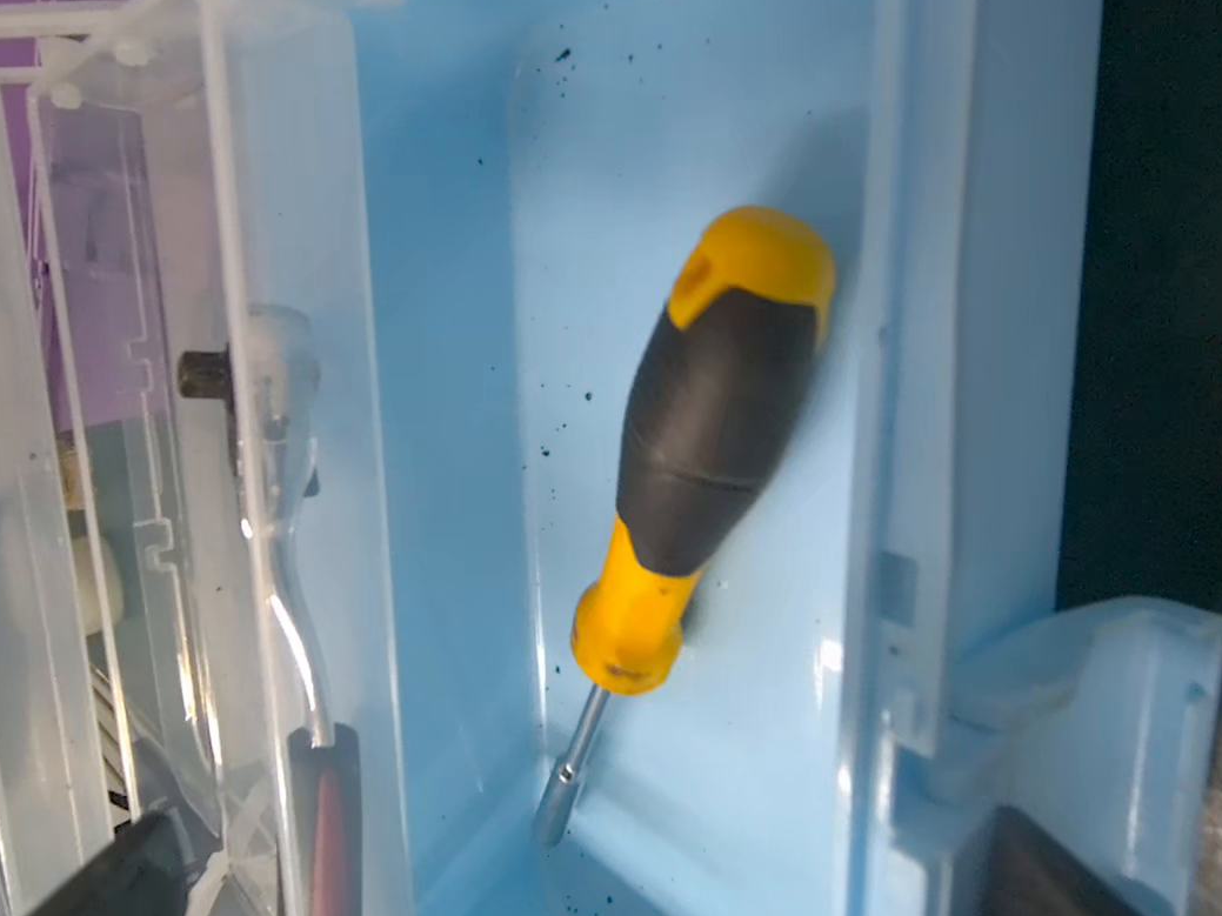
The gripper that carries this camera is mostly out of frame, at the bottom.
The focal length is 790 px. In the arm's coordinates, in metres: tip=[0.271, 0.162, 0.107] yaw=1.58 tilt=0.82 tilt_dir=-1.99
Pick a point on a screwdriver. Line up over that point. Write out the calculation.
Screwdriver: pixel (723, 373)
Spot straight below the gripper: (877, 630)
Error right in the image ≈ -0.017 m
Error up in the image ≈ 0.050 m
Image right, in the arm's axes = (cos(yaw), sin(yaw)) = (cos(1.58), sin(1.58)) = (-0.009, 1.000)
Image up, in the arm's axes = (-sin(yaw), cos(yaw)) = (-1.000, -0.009)
Move = error right · image right + error up · image up = -0.017 · (-0.009, 1.000) + 0.050 · (-1.000, -0.009) = (-0.050, -0.017) m
New position = tip + move = (0.271, 0.162) + (-0.050, -0.017) = (0.221, 0.145) m
Distance to move = √((-0.050)² + (-0.017)²) = 0.053 m
Already lined up (within 0.02 m)? 0.053 ≥ 0.02, so no
